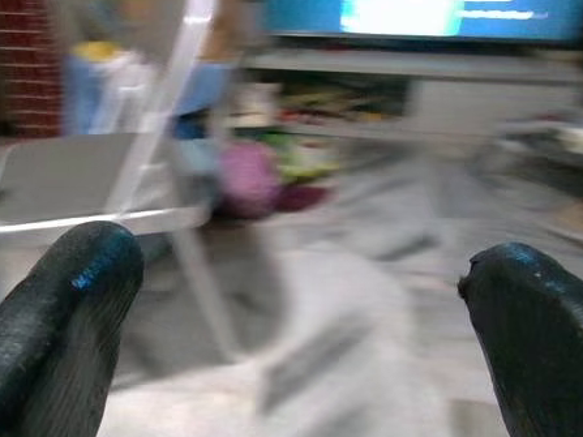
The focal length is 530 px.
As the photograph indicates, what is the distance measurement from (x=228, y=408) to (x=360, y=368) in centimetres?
28.0

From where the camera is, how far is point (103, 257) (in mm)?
84

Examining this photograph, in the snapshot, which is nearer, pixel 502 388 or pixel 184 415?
pixel 502 388

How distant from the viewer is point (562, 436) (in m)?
0.076

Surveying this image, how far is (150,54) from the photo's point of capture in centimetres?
96.4

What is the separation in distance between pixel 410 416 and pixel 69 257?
1.007m

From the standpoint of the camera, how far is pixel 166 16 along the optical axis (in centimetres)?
92.2

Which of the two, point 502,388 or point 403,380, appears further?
point 403,380

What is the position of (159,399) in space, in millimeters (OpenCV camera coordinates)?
(-254, 349, 996)

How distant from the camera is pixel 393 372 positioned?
107.3 cm

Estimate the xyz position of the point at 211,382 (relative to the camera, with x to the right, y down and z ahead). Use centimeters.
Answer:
(-15.8, 32.6, 103.3)

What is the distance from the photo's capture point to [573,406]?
7.4 centimetres

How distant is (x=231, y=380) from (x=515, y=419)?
100.8 cm

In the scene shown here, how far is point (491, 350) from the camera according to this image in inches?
3.83

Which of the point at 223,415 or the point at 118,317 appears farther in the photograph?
the point at 223,415

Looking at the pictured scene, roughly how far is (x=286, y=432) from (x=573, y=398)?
3.103ft

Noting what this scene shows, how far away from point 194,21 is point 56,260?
75.6 centimetres

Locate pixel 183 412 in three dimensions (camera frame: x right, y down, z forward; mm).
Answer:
(-203, 365, 972)

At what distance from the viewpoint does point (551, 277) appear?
0.271 ft

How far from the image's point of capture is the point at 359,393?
1025 millimetres
